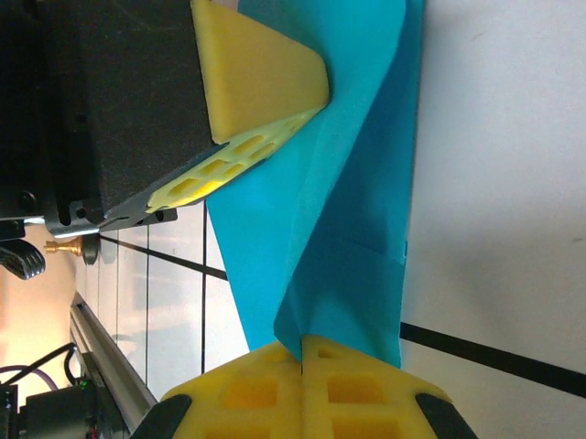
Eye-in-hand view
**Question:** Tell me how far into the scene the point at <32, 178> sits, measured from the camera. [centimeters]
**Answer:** 9.7

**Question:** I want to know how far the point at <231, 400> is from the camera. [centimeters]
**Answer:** 6.9

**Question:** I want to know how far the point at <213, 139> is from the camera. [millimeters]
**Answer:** 85

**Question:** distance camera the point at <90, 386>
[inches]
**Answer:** 15.0

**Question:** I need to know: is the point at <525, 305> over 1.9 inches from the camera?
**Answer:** Yes

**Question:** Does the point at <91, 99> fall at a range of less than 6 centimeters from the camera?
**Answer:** No

